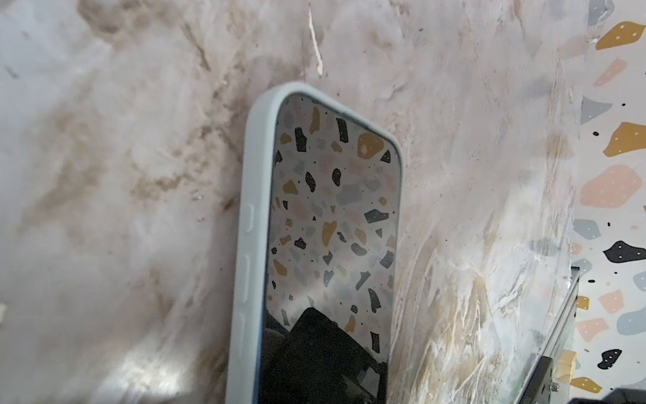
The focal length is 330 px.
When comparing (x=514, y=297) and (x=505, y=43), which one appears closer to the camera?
(x=505, y=43)

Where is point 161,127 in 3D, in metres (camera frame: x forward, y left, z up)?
(0.076, 0.039, 0.017)

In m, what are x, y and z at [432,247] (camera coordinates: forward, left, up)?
(0.191, -0.057, -0.024)

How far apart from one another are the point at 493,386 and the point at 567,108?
29.4cm

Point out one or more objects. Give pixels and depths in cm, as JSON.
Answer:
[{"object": "phone case", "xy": [249, 225], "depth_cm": 8.5}]

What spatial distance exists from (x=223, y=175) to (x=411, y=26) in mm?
117

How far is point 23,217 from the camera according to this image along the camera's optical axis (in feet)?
0.179

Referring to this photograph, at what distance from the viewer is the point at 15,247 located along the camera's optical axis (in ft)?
0.175

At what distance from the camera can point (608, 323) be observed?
590 millimetres

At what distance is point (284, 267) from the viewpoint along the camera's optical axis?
0.299ft

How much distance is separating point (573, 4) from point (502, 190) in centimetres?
24.0

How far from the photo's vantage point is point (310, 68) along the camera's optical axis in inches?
4.56

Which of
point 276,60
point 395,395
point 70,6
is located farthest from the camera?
point 395,395

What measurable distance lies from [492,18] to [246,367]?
0.241 m

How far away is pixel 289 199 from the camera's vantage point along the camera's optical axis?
0.309 feet

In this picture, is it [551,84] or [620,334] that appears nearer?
[551,84]

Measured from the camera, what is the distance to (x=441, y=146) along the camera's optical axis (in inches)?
7.58

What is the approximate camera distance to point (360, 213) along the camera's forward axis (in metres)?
0.117
